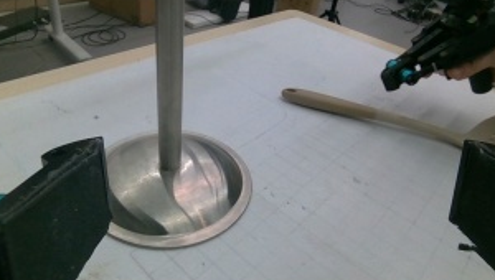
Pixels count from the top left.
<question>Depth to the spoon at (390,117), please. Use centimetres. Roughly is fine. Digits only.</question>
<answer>45</answer>
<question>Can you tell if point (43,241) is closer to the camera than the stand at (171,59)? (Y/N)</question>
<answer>Y</answer>
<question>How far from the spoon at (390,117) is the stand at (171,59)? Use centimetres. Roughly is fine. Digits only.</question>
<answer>31</answer>
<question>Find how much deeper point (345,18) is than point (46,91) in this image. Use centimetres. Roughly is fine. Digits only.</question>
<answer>254</answer>
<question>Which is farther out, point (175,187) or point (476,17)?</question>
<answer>point (476,17)</answer>
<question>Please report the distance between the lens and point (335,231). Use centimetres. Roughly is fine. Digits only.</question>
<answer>31</answer>
